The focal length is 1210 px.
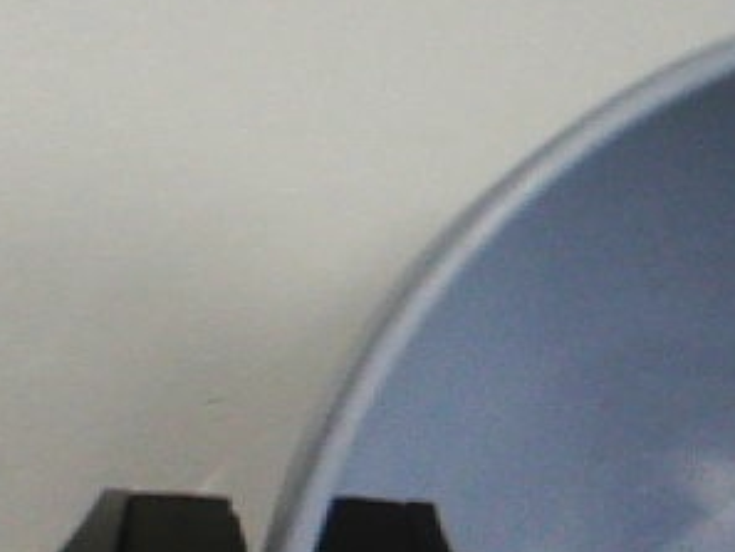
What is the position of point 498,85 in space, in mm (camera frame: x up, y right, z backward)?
(51, 35, -329)

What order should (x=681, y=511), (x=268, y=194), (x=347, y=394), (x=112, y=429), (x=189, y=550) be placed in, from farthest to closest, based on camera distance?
(x=268, y=194), (x=112, y=429), (x=681, y=511), (x=347, y=394), (x=189, y=550)

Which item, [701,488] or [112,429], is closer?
[701,488]

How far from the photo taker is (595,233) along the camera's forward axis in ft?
0.467

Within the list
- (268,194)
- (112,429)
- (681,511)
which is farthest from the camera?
(268,194)

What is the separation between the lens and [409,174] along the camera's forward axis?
12.53 inches

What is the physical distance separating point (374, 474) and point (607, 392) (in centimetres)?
3.5

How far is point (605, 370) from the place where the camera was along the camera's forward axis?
15.4 cm

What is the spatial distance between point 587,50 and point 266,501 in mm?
149

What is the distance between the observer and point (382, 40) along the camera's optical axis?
12.82 inches

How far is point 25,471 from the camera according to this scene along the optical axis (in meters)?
0.282

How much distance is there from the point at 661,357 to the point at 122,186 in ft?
0.588

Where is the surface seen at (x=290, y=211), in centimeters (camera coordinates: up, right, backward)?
(1.6, -2.0, -31.0)

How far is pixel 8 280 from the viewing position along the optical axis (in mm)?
291

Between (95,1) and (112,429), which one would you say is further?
(95,1)

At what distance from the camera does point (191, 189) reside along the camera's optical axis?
306 mm

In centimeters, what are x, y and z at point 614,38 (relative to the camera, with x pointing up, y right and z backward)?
(6.4, 6.6, -33.7)

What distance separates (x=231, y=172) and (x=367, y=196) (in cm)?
3.6

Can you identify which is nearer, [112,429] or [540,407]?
[540,407]

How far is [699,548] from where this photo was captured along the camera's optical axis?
0.541ft

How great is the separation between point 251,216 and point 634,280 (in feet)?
0.560

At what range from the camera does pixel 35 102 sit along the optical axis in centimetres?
30.3

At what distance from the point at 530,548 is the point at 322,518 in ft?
0.166
